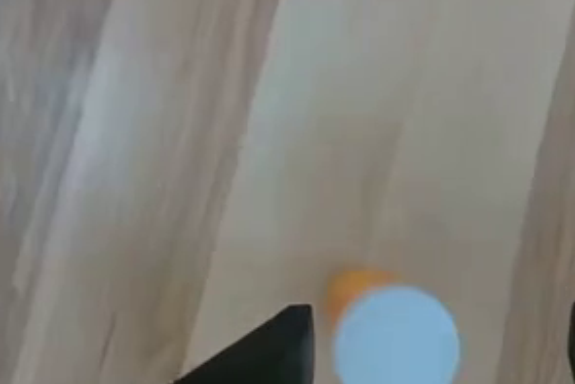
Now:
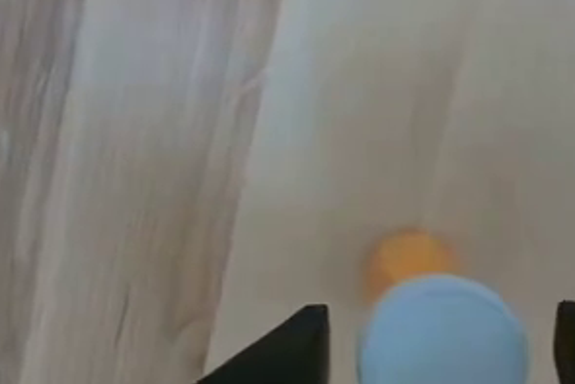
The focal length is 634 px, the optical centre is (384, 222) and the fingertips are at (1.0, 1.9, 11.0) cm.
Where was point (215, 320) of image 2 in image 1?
[190, 340]
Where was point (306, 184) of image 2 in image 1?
[273, 227]
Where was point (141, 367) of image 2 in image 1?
[122, 381]
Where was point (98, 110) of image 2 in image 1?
[98, 161]
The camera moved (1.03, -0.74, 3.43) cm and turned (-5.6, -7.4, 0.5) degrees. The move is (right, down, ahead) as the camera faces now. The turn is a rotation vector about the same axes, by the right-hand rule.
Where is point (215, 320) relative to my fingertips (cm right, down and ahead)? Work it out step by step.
Same point in image 1: (190, 340)
Lens distortion: small
Corrected for the turn = (190, 340) rotated by (5.6, 7.4, -0.5) degrees = (279, 275)
Shift in x = 279 − 215 = 64 px
Pixels from centre = 279 − 384 = -105 px
Depth = (focal length × move right − pixels from centre × move ahead) / shift = (634 × 1.03 − (-105) × 3.43) / 64 = (653.02 − (-360.15)) / 64 = 1013.17 / 64 = 15.8 cm
Right of the camera = (x − centre x) × depth / focal length = (215 − 384) × 15.8 / 634 = -4.2 cm
Down from the camera = (y − centre y) × depth / focal length = (320 − 222) × 15.8 / 634 = 2.4 cm
From the fingertips = (right, down, depth) − fingertips = (-4.2, 2.4, 15.8) − (1.0, 1.9, 11.0) = (-5.2, 0.5, 4.8) cm
Between the fingers? no
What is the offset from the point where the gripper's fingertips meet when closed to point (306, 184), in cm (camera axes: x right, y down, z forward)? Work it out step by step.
Same point in image 1: (273, 227)
Lens distortion: small
Corrected for the turn = (273, 227) rotated by (5.6, 7.4, -0.5) degrees = (356, 166)
Shift in x = 356 − 306 = 50 px
Pixels from centre = 356 − 384 = -28 px
Depth = (focal length × move right − pixels from centre × move ahead) / shift = (634 × 1.03 − (-28) × 3.43) / 50 = (653.02 − (-96.04)) / 50 = 749.06 / 50 = 15.0 cm
Right of the camera = (x − centre x) × depth / focal length = (306 − 384) × 15.0 / 634 = -1.8 cm
Down from the camera = (y − centre y) × depth / focal length = (184 − 222) × 15.0 / 634 = -0.9 cm
From the fingertips = (right, down, depth) − fingertips = (-1.8, -0.9, 15.0) − (1.0, 1.9, 11.0) = (-2.8, -2.8, 4.0) cm
Between the fingers? no
